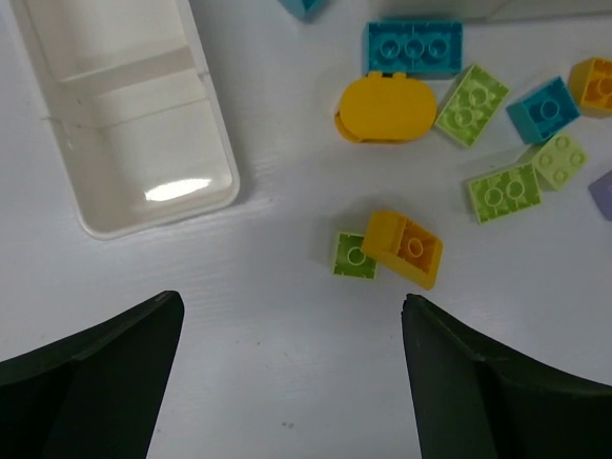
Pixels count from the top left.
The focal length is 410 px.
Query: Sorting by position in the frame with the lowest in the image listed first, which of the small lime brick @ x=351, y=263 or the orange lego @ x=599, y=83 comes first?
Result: the small lime brick
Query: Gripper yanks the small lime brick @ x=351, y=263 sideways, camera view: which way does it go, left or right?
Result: left
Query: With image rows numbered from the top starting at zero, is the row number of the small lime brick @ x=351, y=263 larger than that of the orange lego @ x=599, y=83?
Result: yes
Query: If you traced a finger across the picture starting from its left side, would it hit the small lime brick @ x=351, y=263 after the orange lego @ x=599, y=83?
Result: no
